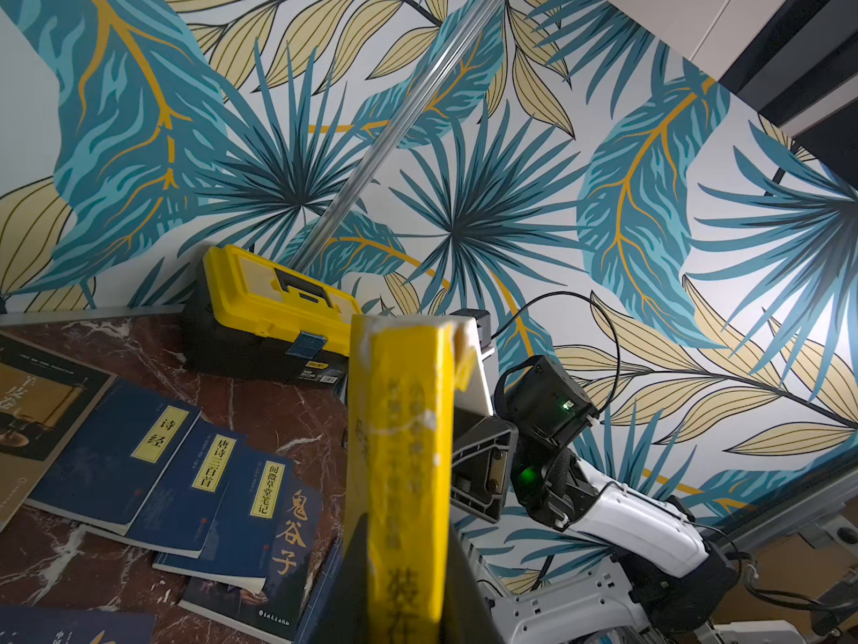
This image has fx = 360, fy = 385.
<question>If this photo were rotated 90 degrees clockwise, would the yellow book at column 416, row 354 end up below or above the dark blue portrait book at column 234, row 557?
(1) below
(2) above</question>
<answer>(1) below</answer>
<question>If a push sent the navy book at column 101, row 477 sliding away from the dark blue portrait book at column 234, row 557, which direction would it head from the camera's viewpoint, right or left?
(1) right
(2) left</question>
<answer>(2) left</answer>
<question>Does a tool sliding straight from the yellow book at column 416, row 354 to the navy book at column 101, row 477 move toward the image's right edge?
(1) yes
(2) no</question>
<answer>(2) no</answer>
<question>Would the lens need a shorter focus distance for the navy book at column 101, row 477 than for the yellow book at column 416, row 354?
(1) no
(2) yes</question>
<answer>(1) no</answer>
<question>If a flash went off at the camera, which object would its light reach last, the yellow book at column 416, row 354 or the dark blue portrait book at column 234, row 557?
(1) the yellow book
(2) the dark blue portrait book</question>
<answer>(2) the dark blue portrait book</answer>
